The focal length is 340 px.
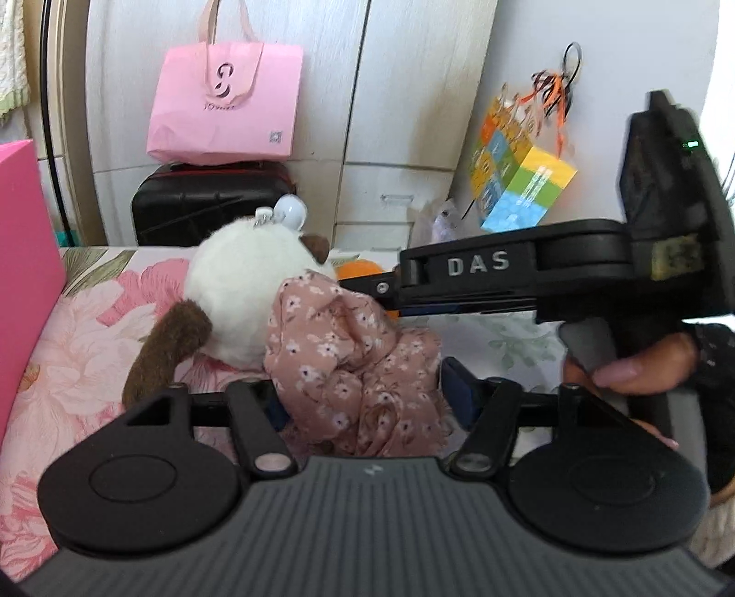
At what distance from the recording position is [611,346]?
0.365ft

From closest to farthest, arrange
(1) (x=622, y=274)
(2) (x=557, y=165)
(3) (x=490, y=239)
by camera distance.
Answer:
(1) (x=622, y=274) < (3) (x=490, y=239) < (2) (x=557, y=165)

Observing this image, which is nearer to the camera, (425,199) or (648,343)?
(648,343)

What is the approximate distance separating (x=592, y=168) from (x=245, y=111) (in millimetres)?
669

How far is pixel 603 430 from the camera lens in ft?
0.204

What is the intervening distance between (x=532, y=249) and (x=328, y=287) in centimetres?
6.8

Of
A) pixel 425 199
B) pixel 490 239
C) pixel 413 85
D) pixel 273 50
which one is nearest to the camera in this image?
pixel 490 239

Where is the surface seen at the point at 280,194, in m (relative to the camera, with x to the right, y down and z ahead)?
(-0.182, -0.179, 0.664)

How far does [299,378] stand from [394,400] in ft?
0.103

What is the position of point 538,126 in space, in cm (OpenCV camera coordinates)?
(31.5, -29.4, 54.0)

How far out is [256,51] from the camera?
0.566 metres

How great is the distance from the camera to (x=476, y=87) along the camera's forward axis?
0.814 meters

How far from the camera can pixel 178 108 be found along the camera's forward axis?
556 mm

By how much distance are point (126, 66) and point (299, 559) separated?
0.931 meters

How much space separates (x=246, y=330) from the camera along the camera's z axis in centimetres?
13.8

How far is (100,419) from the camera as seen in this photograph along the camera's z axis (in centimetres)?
12.1

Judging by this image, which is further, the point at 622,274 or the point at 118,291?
the point at 118,291

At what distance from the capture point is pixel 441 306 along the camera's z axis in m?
0.137

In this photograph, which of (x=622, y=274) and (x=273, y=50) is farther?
(x=273, y=50)

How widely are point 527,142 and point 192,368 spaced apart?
22.82 inches

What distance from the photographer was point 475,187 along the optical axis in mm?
702

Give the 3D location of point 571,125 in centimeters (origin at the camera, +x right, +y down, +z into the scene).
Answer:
(38.5, -30.2, 52.5)

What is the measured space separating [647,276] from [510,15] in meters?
0.971
